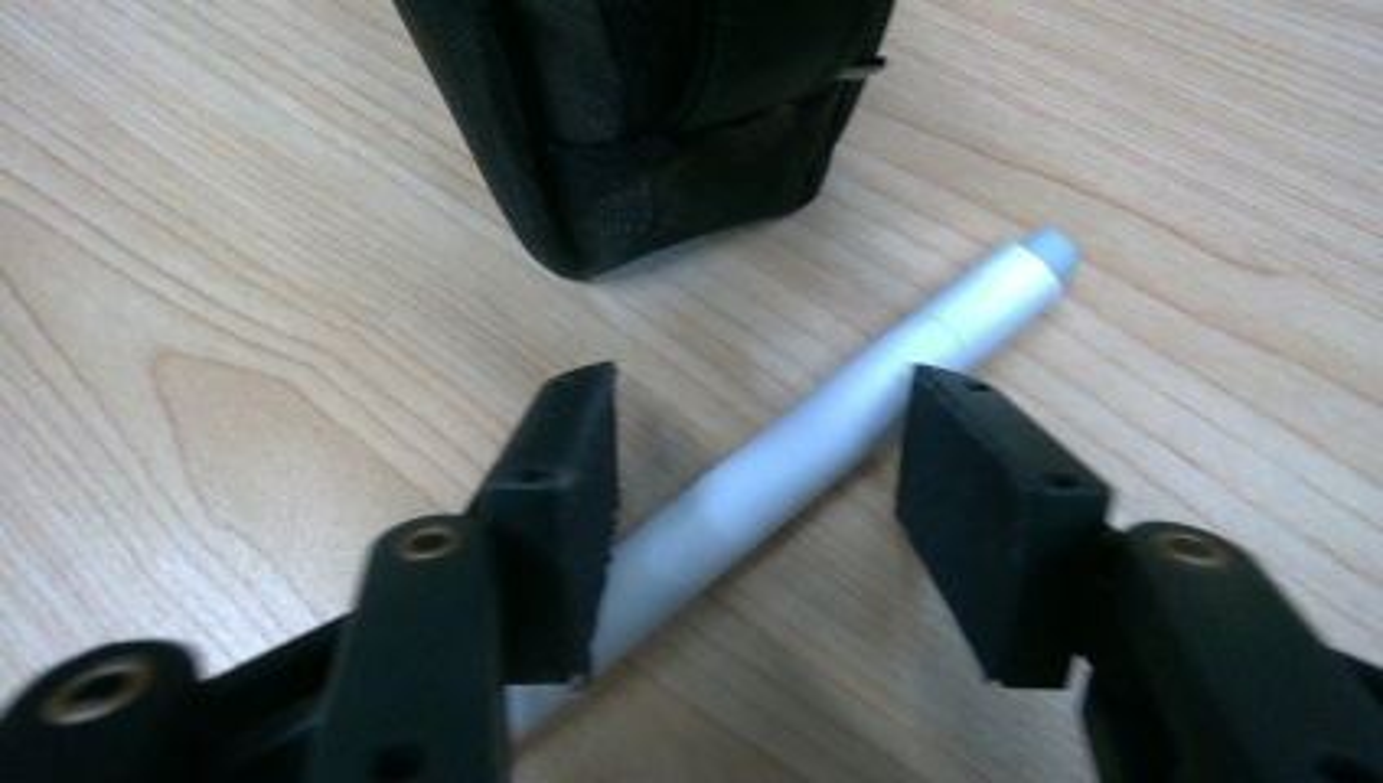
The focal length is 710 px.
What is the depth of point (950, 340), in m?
0.10
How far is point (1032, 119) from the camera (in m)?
0.14
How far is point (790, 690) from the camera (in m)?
0.10
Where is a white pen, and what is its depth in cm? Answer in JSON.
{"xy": [699, 536], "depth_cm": 9.9}
